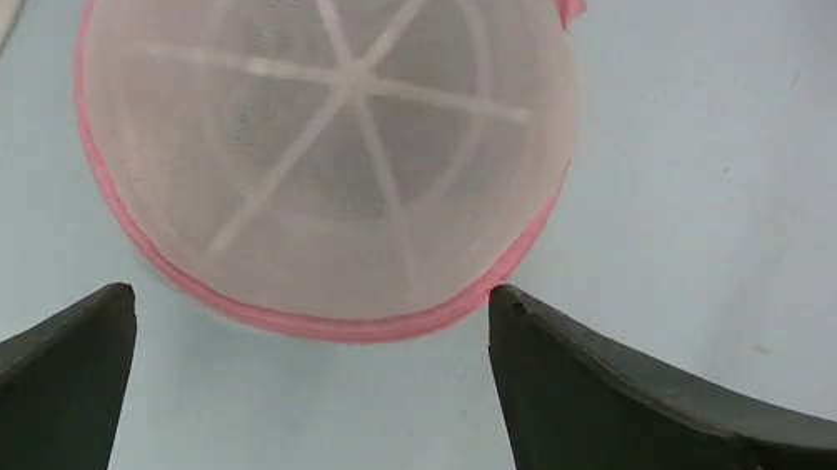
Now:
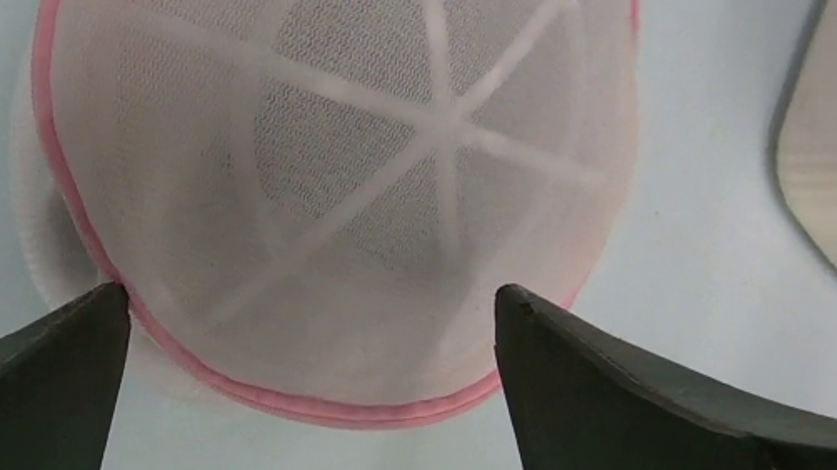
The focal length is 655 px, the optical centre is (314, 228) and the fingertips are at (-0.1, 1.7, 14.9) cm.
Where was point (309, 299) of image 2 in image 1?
[282, 229]
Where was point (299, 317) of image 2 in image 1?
[281, 245]
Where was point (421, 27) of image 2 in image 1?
[318, 14]
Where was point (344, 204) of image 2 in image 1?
[290, 149]
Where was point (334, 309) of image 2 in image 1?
[304, 238]
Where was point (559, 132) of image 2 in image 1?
[470, 78]
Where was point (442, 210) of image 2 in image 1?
[369, 145]
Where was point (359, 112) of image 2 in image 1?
[285, 81]
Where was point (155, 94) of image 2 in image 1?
[146, 93]
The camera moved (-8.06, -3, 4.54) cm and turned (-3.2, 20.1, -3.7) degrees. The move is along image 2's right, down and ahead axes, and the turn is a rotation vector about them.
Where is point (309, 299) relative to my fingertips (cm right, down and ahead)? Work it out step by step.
In image 1: (282, 229)
Lens distortion: small
With the camera's turn undone = (282, 229) rotated by (3.2, -20.1, 3.7) degrees = (38, 180)
Disparity in x = 38 − 309 = -271 px
Pixels from centre = 38 − 314 = -276 px
Depth = (focal length × move right − pixels from centre × move ahead) / disparity = (655 × (-8.06) − (-276) × 4.54) / (-271) = (-5279.3 − (-1253.04)) / (-271) = -4026.26 / (-271) = 14.9 cm
Right of the camera = (x − centre x) × depth / focal length = (309 − 314) × 14.9 / 655 = -0.1 cm
Down from the camera = (y − centre y) × depth / focal length = (299 − 228) × 14.9 / 655 = 1.6 cm
From the fingertips = (right, down, depth) − fingertips = (-0.1, 1.6, 14.9) − (-0.1, 1.7, 14.9) = (0.0, -0.1, 0.0) cm
Would the fingertips close on that exact spot? yes
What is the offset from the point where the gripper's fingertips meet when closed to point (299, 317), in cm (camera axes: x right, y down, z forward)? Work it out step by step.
In image 1: (281, 245)
Lens distortion: small
With the camera's turn undone = (281, 245) rotated by (3.2, -20.1, 3.7) degrees = (36, 198)
Disparity in x = 36 − 299 = -263 px
Pixels from centre = 36 − 314 = -278 px
Depth = (focal length × move right − pixels from centre × move ahead) / disparity = (655 × (-8.06) − (-278) × 4.54) / (-263) = (-5279.3 − (-1262.12)) / (-263) = -4017.18 / (-263) = 15.3 cm
Right of the camera = (x − centre x) × depth / focal length = (299 − 314) × 15.3 / 655 = -0.4 cm
Down from the camera = (y − centre y) × depth / focal length = (317 − 228) × 15.3 / 655 = 2.1 cm
From the fingertips = (right, down, depth) − fingertips = (-0.4, 2.1, 15.3) − (-0.1, 1.7, 14.9) = (-0.3, 0.4, 0.4) cm
Would the fingertips close on that exact spot? yes
